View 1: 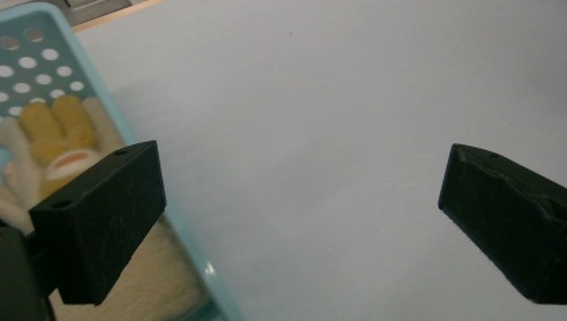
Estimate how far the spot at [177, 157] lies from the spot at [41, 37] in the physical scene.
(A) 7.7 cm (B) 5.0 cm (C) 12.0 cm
C
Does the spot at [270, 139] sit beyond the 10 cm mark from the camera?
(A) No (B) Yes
B
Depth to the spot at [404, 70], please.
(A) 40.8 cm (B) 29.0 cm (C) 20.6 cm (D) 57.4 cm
B
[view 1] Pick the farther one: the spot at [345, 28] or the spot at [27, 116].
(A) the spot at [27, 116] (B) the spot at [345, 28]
B
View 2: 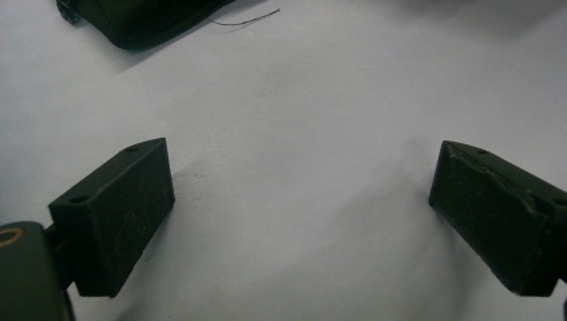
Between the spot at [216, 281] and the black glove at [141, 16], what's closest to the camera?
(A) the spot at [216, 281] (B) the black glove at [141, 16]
A
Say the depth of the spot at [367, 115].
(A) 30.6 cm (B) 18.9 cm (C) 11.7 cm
C
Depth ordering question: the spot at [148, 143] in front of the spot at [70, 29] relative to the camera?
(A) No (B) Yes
B
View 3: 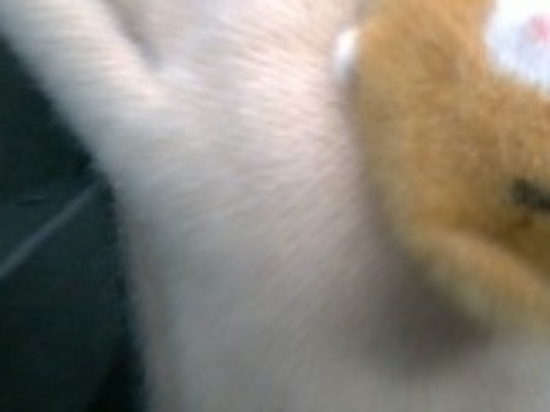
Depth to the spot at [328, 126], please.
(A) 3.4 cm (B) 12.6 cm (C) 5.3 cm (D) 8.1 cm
D
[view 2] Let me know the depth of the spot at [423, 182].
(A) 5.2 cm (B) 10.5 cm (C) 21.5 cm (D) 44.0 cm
B
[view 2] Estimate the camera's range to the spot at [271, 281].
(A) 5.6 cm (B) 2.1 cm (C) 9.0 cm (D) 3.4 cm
C
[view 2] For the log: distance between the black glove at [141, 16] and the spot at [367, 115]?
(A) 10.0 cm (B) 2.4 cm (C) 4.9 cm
A
